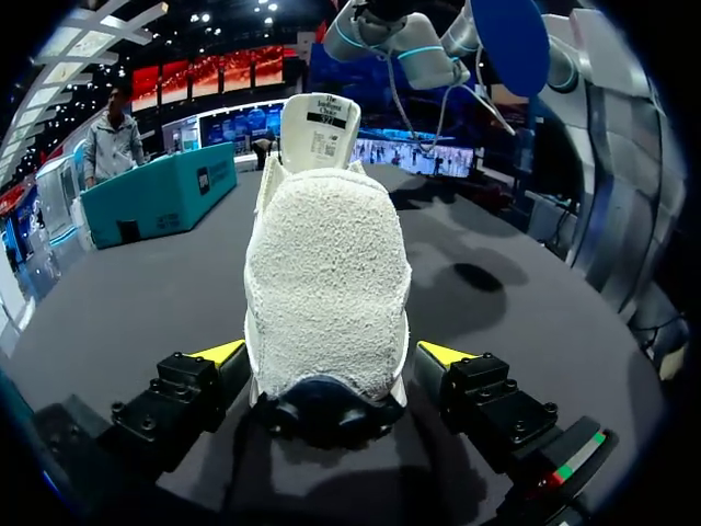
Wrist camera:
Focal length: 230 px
Q1. What's the distance between pixel x=357, y=461 and pixel x=190, y=113? In centimetres, please.
A1. Roughly 618.0 centimetres.

Q2. Depth check: is pixel x=255, y=276 in front of pixel x=474, y=269 from the camera's point of view? (Y/N)
A2. Y.

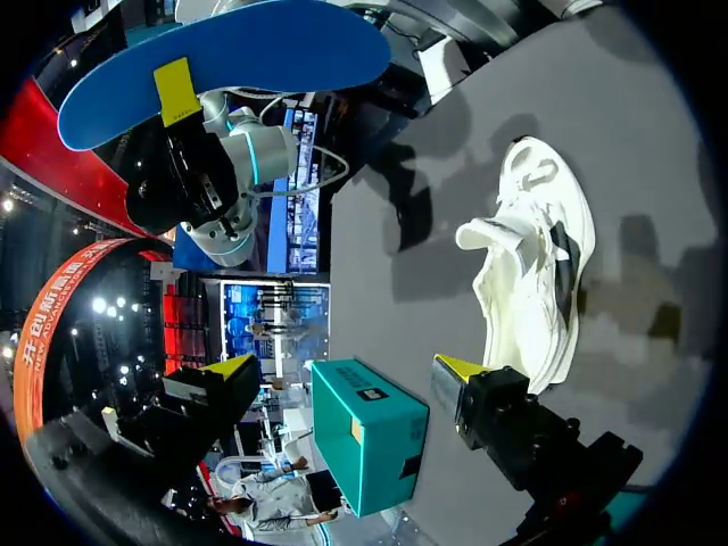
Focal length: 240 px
Q3. What's the distance between pixel x=402, y=198 and pixel x=557, y=225? In centimetres, please.
A3. Roughly 38.5 centimetres.

Q4. Depth check: is pixel x=291, y=140 in front of pixel x=557, y=225 from the camera's point of view? (Y/N)
A4. N.

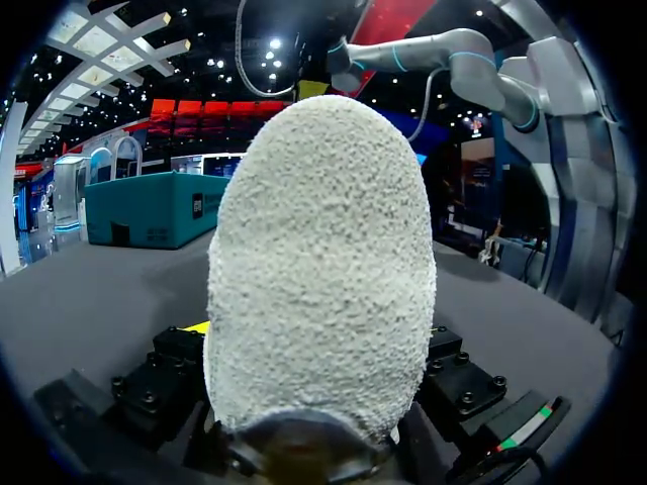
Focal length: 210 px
Q5. What's the distance between pixel x=172, y=209 and pixel x=186, y=267? In centimetres, please.
A5. Roughly 12.5 centimetres.

Q6. Depth check: is pixel x=472, y=350 in front of pixel x=172, y=209 from the camera's point of view? (Y/N)
A6. Y.

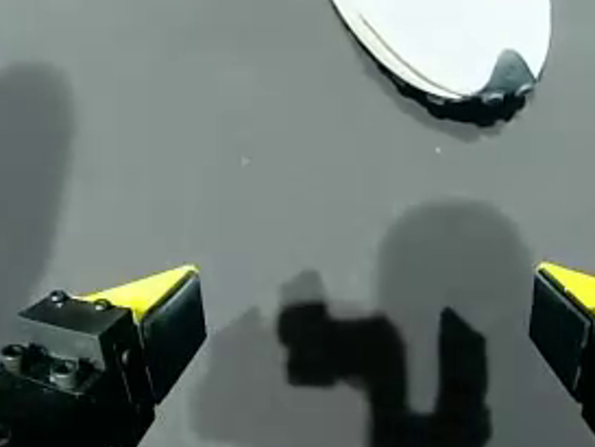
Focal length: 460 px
Q7. What's the distance between pixel x=205, y=31 and pixel x=166, y=243? In centimetres, please.
A7. Roughly 12.7 centimetres.

Q8. Depth check: is pixel x=262, y=236 in front of pixel x=173, y=299 from the camera's point of view? (Y/N)
A8. N.

